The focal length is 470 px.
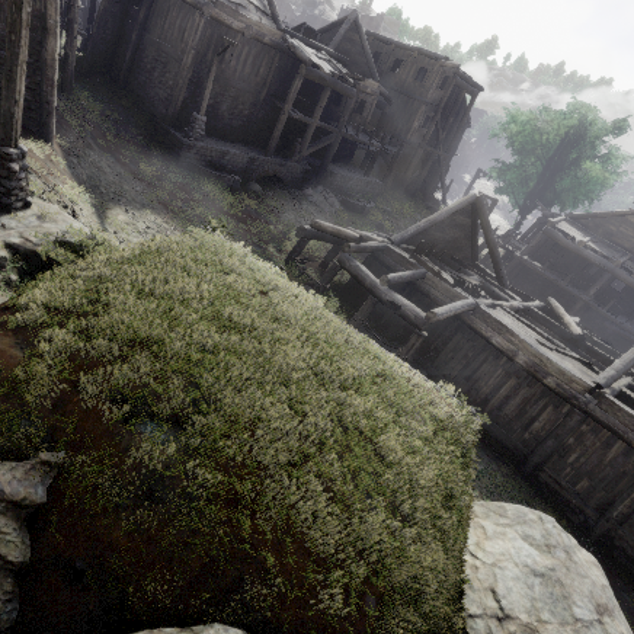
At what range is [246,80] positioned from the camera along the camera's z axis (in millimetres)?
24704

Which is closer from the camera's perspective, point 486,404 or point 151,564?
point 151,564

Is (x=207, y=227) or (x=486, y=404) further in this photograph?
(x=486, y=404)

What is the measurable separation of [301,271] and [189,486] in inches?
571

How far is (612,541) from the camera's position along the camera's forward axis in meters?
14.5

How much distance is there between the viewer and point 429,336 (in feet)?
60.1

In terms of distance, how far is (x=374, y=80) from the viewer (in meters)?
31.5

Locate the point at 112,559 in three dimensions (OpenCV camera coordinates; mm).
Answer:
(-2469, 2910, 5397)

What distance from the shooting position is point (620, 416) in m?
14.5

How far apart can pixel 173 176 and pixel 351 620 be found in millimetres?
19432

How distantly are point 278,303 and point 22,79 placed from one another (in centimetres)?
672

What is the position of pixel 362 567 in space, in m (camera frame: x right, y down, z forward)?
(0.59, 3.36, 6.29)

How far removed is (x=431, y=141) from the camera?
42.1 meters

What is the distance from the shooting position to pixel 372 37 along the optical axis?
36719 millimetres

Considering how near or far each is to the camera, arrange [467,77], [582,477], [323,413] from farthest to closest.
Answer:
1. [467,77]
2. [582,477]
3. [323,413]

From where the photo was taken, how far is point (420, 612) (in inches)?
266

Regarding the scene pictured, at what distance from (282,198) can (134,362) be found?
67.4 ft

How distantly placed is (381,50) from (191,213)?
83.4 ft

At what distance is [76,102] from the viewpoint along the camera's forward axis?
1896cm

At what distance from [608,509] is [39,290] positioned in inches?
640

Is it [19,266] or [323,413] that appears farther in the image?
[19,266]

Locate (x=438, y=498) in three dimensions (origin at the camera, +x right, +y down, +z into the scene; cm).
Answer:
(197, 299, 786)

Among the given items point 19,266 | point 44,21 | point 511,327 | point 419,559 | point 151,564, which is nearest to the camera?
point 151,564
